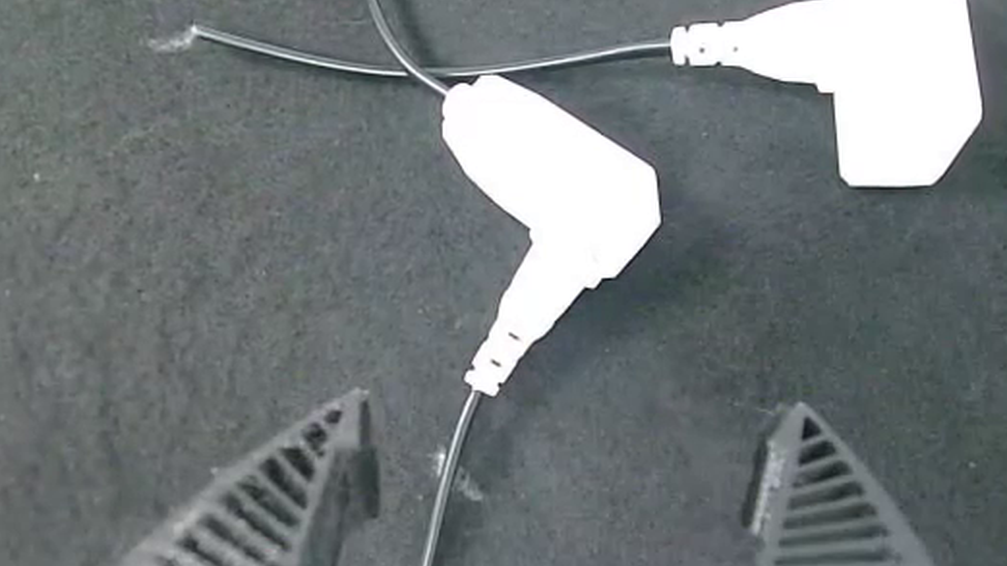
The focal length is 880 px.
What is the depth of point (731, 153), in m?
0.212
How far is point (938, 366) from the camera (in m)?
0.190
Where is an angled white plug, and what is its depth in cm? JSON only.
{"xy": [886, 45], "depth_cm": 18.2}
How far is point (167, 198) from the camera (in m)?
0.242
